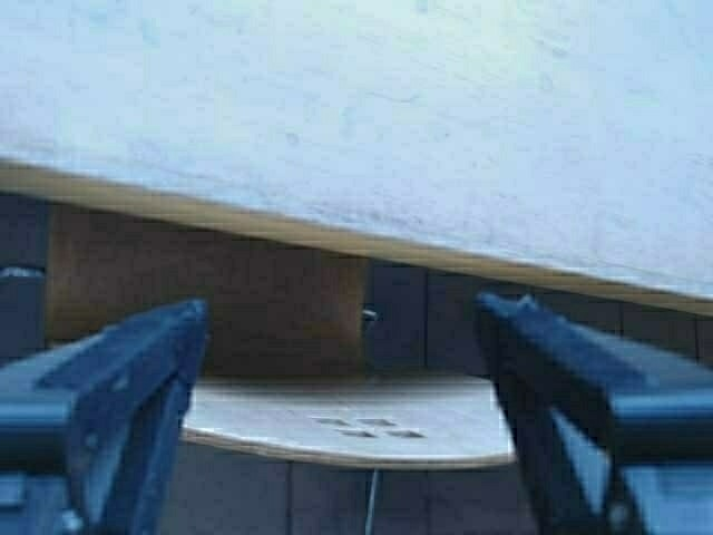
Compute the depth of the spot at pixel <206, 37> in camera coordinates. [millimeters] 481
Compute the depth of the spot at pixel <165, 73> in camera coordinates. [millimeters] 466
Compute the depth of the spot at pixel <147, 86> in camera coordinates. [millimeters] 458
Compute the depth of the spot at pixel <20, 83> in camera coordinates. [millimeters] 421
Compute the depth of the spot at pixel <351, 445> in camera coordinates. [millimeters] 449
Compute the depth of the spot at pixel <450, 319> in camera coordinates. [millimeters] 1384
